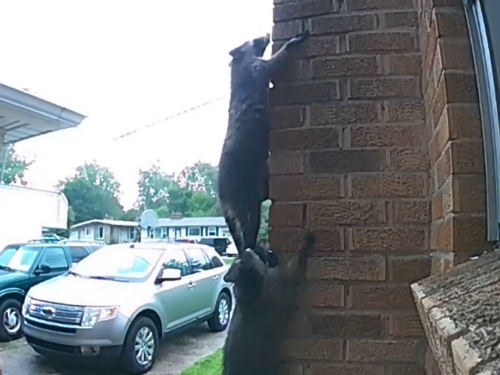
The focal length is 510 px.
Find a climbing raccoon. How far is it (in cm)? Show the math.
Location: (248, 138)
Endpoints: (236, 249), (261, 37)
Apparent size = sqrt((261 - 236)^2 + (249 - 37)^2) = 213 px
True size ≈ 58.9 cm
Distance = focal length * true size / apparent size = 510 * 58.9 / 213 = 141.0 cm
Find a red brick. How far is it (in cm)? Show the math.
Location: (304, 187)
Endpoints: (268, 187), (340, 187)
Apparent size = 340 - 268 = 72 px
True size ≈ 18.7 cm
Distance = focal length * true size / apparent size = 510 * 18.7 / 72 = 132.5 cm
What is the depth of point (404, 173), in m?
1.28
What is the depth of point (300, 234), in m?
1.32
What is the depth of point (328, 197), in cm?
131.2
